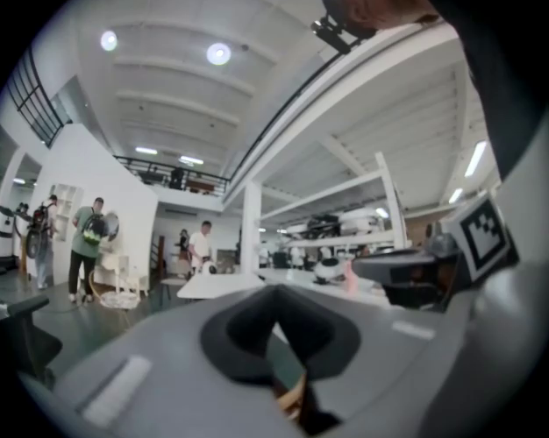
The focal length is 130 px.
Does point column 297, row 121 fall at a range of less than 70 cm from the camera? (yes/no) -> No
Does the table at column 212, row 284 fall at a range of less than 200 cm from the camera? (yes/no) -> Yes
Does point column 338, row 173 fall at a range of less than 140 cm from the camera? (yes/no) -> No
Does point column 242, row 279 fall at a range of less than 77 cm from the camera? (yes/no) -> No
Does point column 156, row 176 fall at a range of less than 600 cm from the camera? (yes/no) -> Yes
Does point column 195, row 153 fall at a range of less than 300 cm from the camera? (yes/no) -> No
